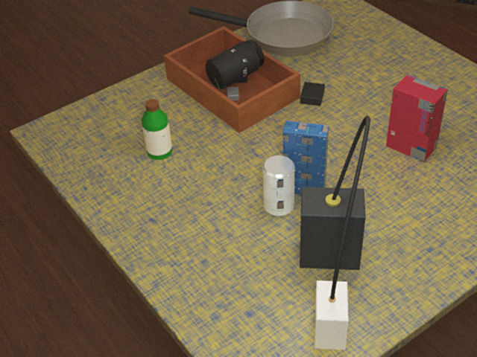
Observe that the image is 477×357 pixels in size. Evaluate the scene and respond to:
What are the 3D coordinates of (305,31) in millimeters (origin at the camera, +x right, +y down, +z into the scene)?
(188, -416, 2048)

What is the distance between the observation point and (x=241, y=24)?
202.9cm

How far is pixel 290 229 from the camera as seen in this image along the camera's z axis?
152.0cm

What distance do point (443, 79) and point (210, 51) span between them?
24.24 inches

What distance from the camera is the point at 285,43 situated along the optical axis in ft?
6.592

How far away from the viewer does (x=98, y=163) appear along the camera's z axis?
169.4 centimetres

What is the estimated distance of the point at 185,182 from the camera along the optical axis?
64.39 inches

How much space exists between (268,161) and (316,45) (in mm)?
582

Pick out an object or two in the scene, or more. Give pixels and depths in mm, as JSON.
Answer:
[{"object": "can", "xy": [278, 185], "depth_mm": 1480}, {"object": "bottle", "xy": [156, 131], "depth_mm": 1633}]

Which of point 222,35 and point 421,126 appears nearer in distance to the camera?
point 421,126

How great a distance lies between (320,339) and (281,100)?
696 millimetres

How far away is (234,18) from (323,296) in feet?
3.311

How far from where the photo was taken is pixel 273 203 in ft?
4.989

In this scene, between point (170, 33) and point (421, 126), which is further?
point (170, 33)

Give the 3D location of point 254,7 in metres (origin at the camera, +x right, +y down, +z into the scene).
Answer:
(0.081, -0.872, 3.683)

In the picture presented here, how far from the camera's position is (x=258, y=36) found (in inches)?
80.28

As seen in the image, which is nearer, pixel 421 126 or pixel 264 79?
pixel 421 126

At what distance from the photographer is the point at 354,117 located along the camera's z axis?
1772 mm
